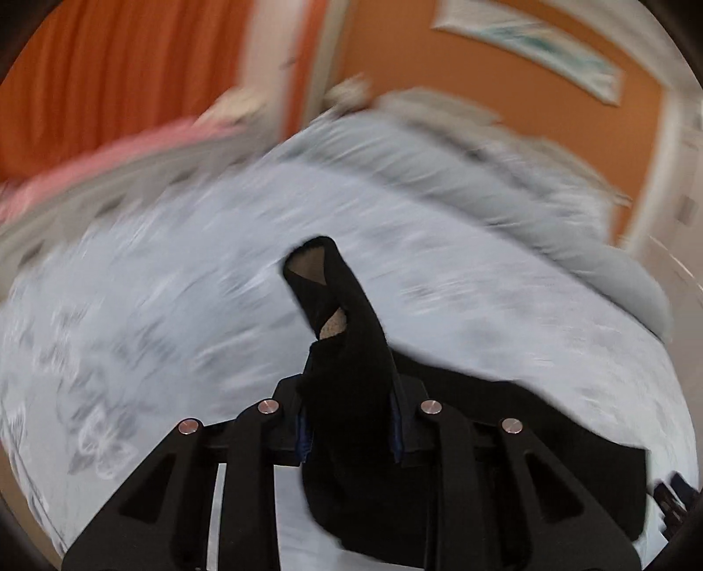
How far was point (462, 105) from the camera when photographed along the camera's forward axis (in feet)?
4.422

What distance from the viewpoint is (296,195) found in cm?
60.1

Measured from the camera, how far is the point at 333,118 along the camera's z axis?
0.897 metres

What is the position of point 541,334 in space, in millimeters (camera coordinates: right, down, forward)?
(335, 86, 383)

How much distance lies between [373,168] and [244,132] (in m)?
1.134

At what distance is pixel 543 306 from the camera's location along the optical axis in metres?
0.460

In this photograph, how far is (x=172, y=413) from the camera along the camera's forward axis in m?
0.185

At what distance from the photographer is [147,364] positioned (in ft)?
0.691

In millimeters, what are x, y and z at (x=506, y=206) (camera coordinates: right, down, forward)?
(499, -254, 735)

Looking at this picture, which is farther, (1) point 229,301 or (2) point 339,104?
(2) point 339,104

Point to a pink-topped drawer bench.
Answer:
[110, 157]

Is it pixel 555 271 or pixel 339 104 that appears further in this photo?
pixel 339 104

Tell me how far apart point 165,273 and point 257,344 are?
181mm

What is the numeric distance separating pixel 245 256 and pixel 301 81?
1.663 meters

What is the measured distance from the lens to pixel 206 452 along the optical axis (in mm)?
63

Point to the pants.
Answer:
(351, 343)

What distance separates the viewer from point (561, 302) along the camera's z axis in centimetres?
49.2

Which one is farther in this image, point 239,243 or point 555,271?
point 555,271

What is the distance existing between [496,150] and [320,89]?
1.292m
